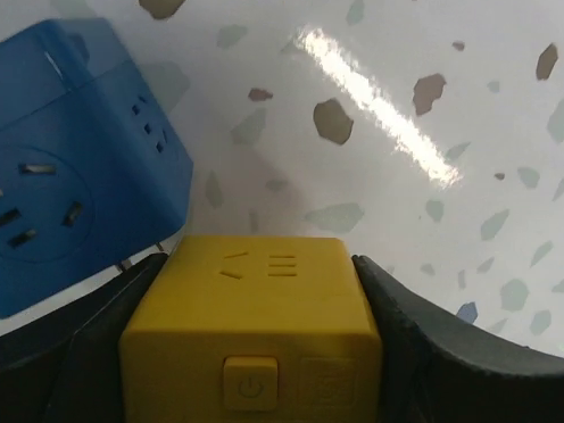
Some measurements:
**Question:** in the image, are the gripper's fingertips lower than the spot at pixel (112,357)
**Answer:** no

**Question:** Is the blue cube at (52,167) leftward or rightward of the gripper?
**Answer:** left

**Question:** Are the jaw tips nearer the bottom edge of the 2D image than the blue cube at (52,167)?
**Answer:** yes

